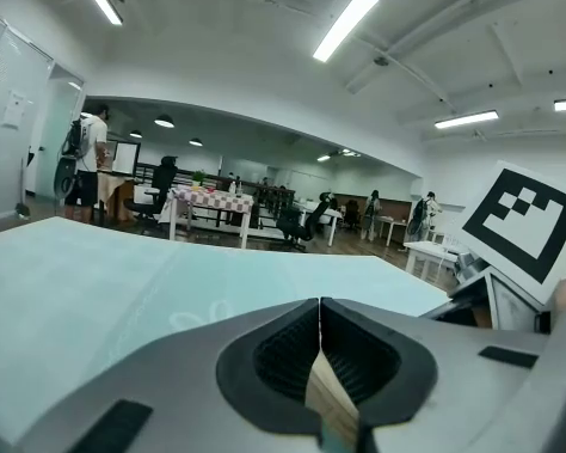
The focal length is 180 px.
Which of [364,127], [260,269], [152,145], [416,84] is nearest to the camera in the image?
[260,269]

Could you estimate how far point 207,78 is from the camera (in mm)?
2475

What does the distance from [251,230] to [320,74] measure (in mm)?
3311

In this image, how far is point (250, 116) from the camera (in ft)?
9.198

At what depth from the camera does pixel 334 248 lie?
337.6 cm

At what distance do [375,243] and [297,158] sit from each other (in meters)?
3.040

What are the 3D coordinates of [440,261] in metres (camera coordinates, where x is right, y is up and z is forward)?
(0.984, -0.245, 0.879)

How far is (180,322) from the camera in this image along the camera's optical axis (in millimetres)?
231

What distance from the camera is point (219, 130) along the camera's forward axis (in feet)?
15.004

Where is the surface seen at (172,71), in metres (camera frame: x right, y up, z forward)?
(-2.046, 2.595, 2.313)

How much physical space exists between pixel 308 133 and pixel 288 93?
829 millimetres

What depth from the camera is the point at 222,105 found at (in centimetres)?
267.2

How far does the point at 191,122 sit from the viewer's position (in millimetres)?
4437

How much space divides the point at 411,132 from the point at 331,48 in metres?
3.308

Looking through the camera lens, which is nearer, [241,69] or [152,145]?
[241,69]

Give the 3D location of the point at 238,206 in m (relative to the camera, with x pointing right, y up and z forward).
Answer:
(-0.533, 0.236, 2.132)

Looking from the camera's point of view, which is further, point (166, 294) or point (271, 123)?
point (271, 123)

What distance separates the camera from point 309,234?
8.842 ft

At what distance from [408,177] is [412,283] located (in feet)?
17.414

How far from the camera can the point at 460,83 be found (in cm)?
149.7

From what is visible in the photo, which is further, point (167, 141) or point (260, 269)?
point (167, 141)

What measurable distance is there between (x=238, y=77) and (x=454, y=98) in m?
3.965

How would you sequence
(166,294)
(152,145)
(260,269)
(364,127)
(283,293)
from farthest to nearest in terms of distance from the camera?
(152,145)
(364,127)
(260,269)
(283,293)
(166,294)
